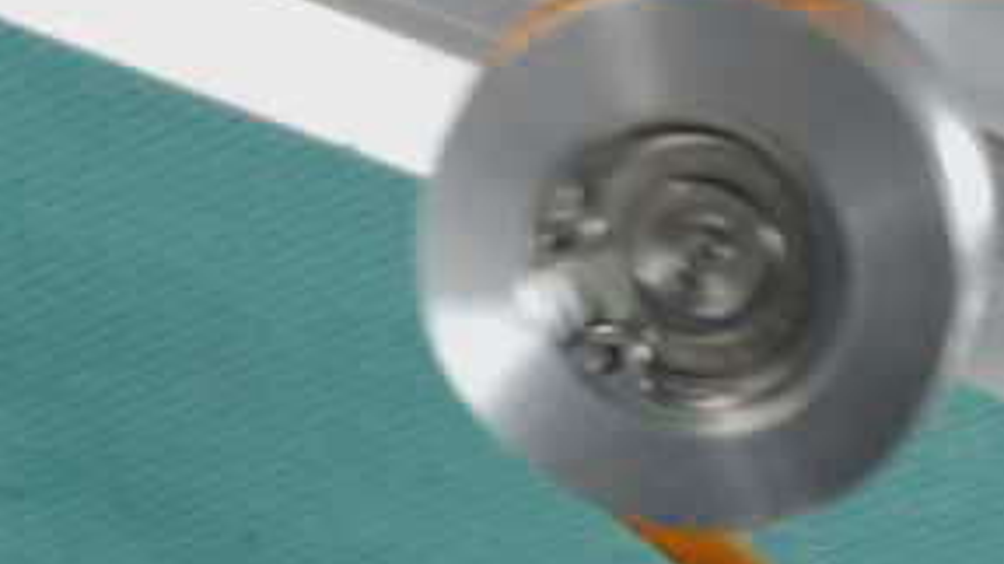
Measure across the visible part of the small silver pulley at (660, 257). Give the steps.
True span ~ 3.5 cm
Endpoints: (418, 257), (988, 257)
Apparent span = 988 - 418 = 570 px
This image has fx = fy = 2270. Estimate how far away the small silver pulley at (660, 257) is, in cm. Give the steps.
Depth = focal length * true span / apparent span = 2270 * 3.5 / 570 = 13.9 cm
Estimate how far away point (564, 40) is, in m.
0.134
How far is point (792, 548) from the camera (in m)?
0.214
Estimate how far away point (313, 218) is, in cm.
20.8
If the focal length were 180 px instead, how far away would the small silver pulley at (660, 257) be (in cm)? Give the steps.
Depth = focal length * true span / apparent span = 180 * 3.5 / 570 = 1.1 cm
